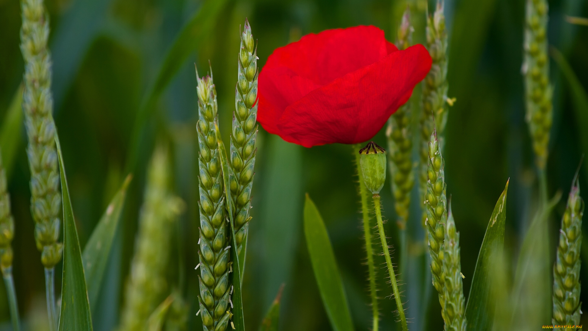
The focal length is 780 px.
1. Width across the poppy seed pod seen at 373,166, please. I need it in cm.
0.9 cm
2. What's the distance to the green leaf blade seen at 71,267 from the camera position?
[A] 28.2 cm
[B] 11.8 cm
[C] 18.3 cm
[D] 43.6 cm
A
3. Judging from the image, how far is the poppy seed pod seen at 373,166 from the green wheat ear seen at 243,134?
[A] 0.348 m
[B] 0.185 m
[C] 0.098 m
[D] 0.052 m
D
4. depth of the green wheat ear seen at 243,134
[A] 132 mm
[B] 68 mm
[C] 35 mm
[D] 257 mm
D
